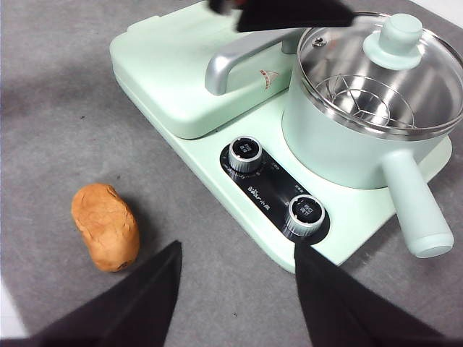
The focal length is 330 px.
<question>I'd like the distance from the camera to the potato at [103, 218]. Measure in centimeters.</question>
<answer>30.8</answer>
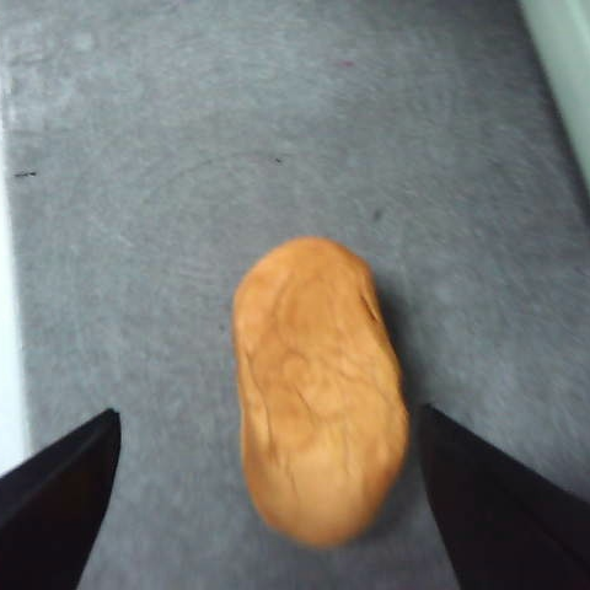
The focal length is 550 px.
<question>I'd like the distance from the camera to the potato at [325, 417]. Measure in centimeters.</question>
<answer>15.3</answer>
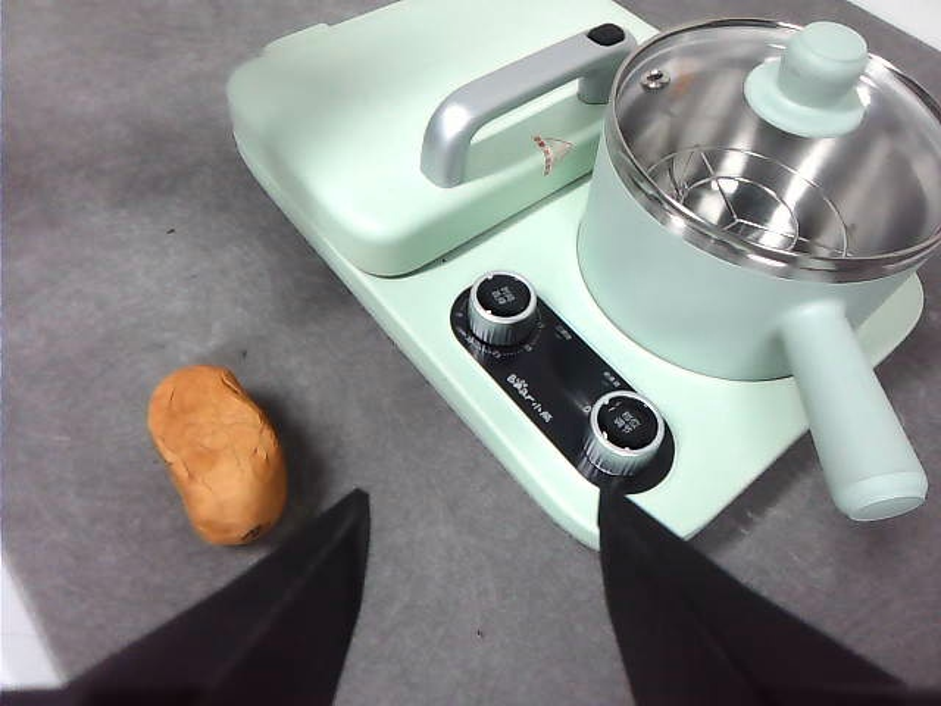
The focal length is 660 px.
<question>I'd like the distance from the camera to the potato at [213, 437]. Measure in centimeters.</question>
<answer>30.8</answer>
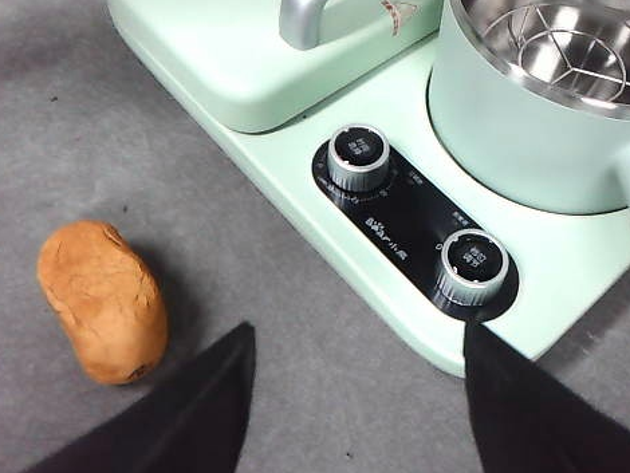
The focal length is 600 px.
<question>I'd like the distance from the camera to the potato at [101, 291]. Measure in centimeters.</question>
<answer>30.5</answer>
